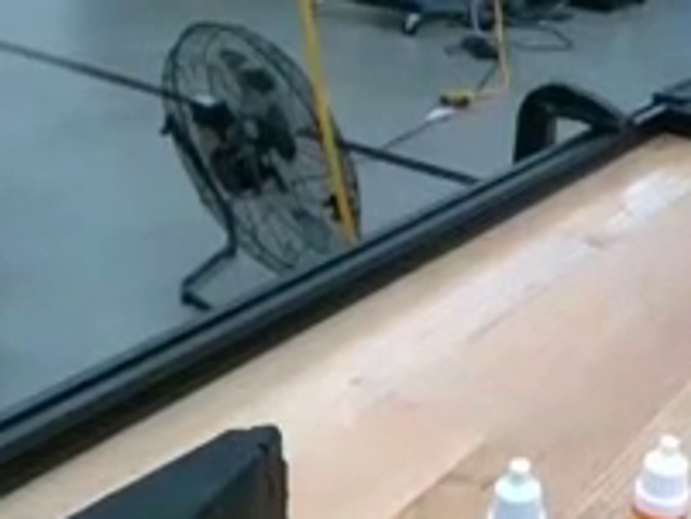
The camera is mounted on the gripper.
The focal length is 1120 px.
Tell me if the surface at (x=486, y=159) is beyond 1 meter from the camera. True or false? True.
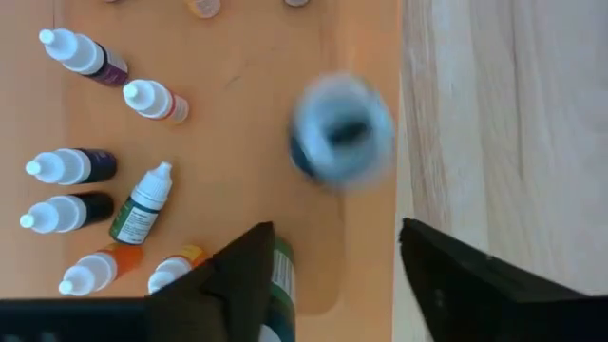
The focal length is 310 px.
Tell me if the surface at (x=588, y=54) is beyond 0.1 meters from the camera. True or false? True.
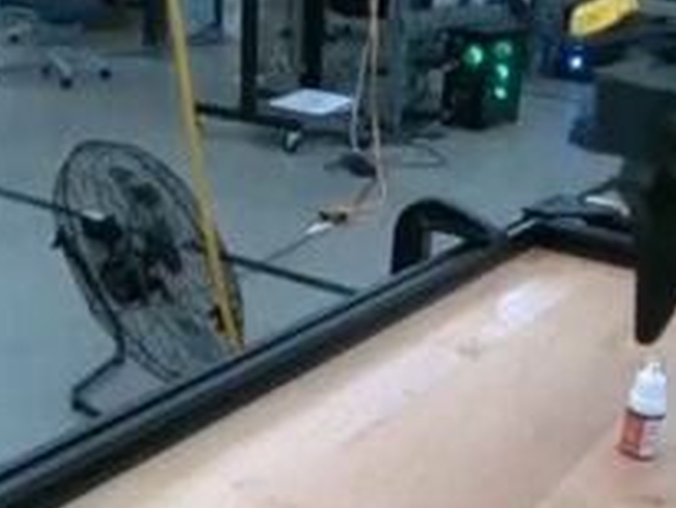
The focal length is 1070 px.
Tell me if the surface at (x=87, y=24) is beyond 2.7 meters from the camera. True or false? True.
